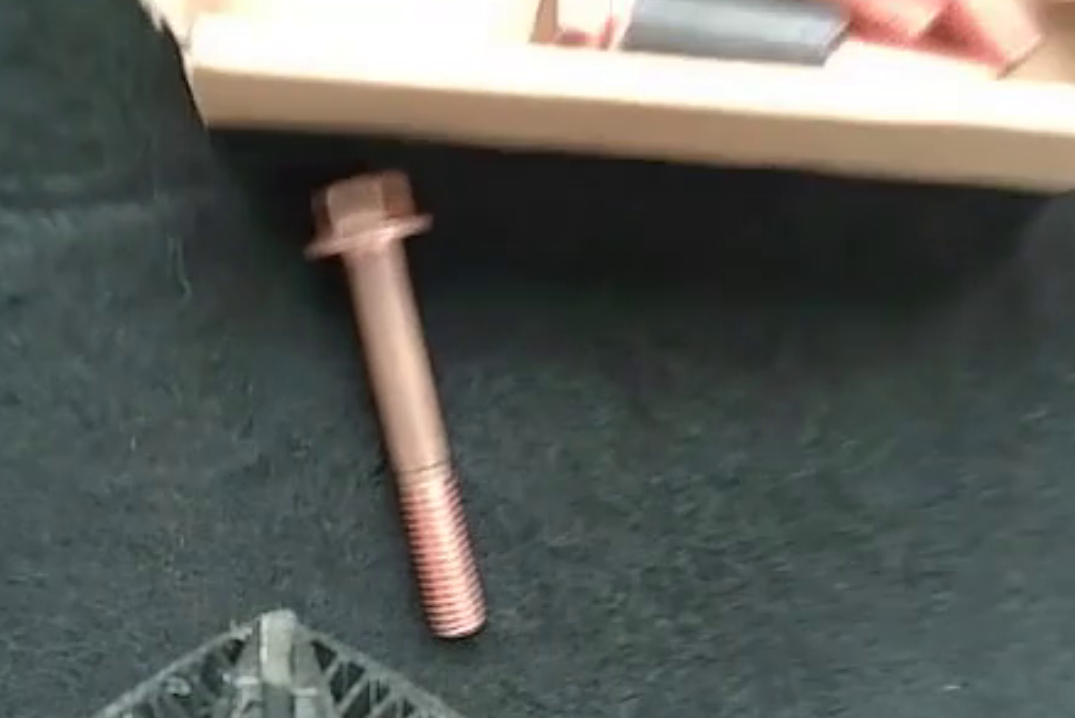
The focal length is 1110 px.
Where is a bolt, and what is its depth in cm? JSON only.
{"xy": [397, 403], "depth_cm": 16.7}
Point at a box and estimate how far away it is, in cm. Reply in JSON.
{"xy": [655, 111], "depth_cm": 14.3}
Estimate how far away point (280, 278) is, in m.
0.175
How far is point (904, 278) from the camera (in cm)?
18.1
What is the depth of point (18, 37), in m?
0.173
